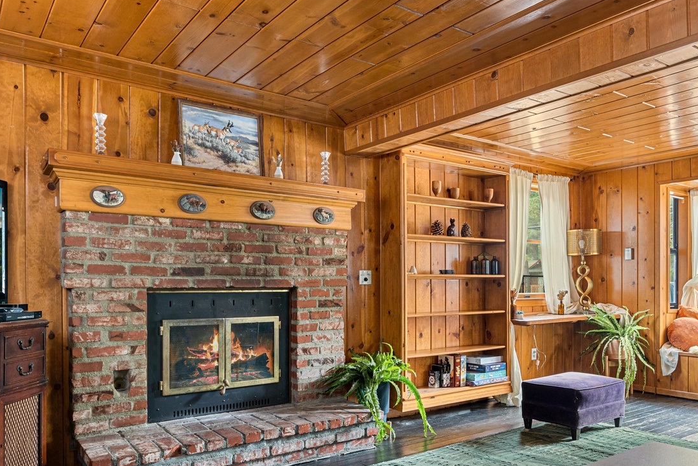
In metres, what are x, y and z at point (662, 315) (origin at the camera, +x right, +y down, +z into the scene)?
(3.31, 0.87, 5.54)

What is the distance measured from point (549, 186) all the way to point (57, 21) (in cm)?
472

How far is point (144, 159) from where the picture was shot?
3834 millimetres

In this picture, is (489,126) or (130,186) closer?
(130,186)

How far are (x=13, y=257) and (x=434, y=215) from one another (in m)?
3.36

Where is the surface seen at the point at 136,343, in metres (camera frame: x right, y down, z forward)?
(-1.31, 0.70, 3.53)

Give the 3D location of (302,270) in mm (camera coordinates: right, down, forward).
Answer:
(-342, 290, 4237)

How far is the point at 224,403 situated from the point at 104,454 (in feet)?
3.30

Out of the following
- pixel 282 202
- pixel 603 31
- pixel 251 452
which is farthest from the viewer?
pixel 282 202

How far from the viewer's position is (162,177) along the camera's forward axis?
3.67 m

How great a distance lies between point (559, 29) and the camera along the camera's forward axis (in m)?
2.94

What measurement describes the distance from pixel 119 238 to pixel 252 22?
1.56m

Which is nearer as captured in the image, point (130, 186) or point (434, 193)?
point (130, 186)

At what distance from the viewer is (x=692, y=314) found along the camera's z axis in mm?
5684

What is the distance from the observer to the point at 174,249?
12.3 feet

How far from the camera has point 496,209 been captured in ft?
18.0

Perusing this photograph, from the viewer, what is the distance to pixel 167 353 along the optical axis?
3724mm

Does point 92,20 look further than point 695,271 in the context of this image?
No

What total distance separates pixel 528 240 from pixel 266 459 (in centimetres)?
366

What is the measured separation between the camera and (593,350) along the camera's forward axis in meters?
5.76

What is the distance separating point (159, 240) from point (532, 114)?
2.73 metres

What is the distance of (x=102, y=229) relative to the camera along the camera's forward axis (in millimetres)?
3495

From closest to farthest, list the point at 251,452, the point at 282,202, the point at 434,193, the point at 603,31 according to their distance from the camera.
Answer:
the point at 603,31
the point at 251,452
the point at 282,202
the point at 434,193
